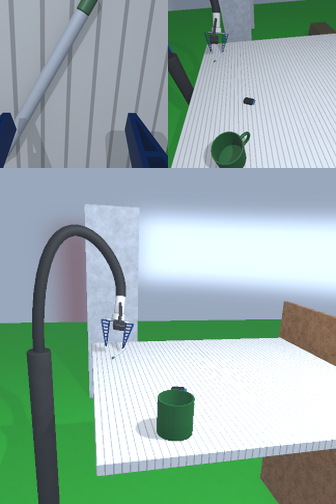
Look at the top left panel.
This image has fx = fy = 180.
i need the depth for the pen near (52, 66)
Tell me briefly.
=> Roughly 4.3 inches.
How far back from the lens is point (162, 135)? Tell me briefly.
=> 5.9 inches, roughly.
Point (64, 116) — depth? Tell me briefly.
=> It's roughly 5.1 inches from the lens.
